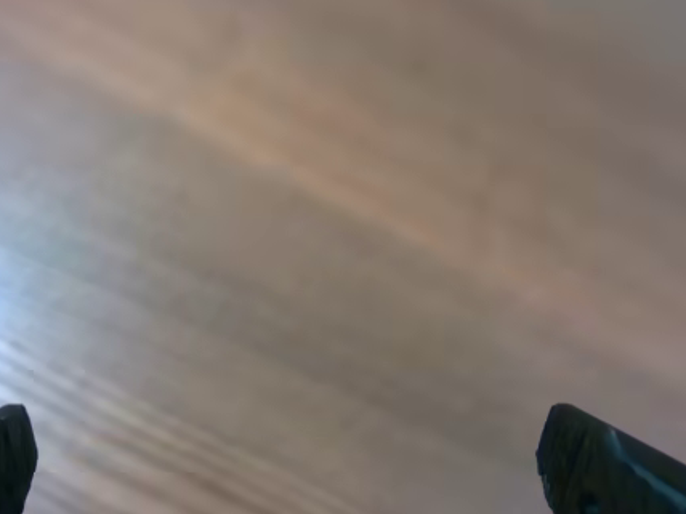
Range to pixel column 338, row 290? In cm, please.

22

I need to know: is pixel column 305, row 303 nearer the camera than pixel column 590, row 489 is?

nope

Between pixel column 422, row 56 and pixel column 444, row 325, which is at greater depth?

pixel column 422, row 56

